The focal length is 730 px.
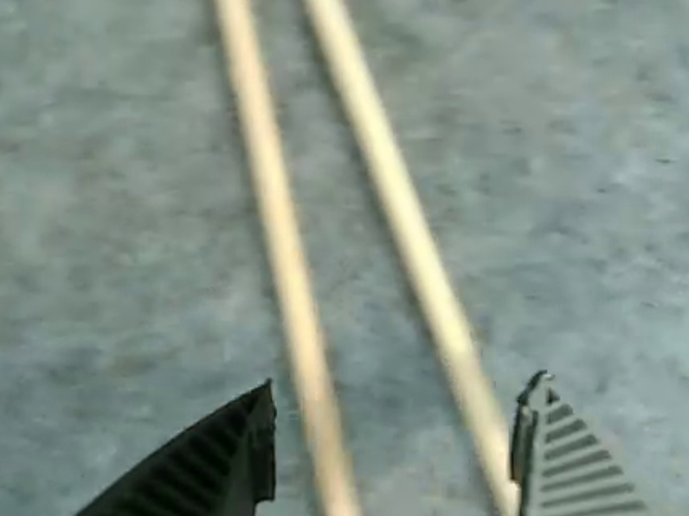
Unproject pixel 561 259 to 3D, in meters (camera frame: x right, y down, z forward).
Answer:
(0.042, 0.000, 0.142)

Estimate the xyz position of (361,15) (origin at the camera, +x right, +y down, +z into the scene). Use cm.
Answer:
(0.3, -4.6, 14.3)

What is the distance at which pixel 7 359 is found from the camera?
13.8cm

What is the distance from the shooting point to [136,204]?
139 mm

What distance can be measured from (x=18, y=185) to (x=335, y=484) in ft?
0.275

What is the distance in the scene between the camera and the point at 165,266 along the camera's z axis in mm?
139

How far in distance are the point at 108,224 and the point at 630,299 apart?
0.101 m

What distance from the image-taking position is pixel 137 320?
13.9 cm

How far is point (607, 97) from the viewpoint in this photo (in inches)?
5.67

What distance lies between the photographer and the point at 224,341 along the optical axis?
13.9 centimetres

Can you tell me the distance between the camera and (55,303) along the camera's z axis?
0.454 feet

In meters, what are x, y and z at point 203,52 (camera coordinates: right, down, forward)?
(-0.027, -0.039, 0.141)

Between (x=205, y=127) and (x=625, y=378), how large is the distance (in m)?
0.094

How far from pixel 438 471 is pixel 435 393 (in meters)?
0.015

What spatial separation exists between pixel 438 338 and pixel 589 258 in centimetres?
3.3

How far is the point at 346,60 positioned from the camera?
0.462ft

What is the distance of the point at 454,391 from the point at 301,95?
6.4cm

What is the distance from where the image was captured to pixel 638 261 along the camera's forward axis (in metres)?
0.143
